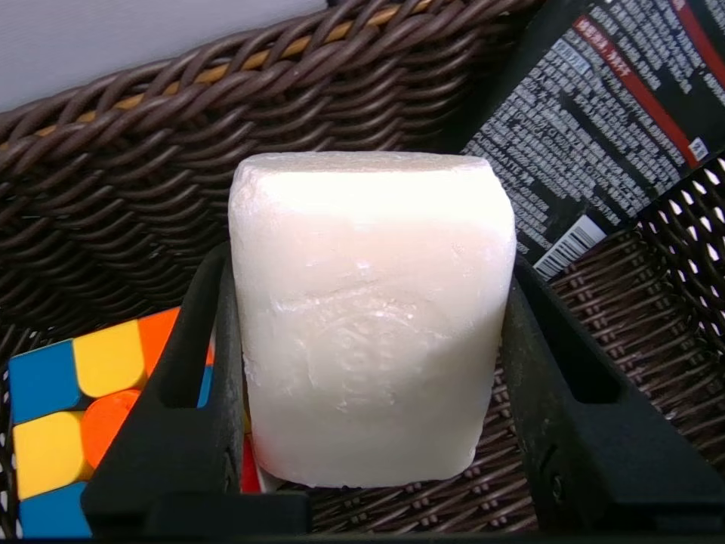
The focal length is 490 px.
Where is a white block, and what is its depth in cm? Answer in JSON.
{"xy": [371, 233], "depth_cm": 10.2}
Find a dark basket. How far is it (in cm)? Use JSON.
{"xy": [36, 224], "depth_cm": 12.5}
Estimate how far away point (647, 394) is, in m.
0.17
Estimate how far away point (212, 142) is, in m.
0.12
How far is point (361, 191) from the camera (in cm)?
10.1
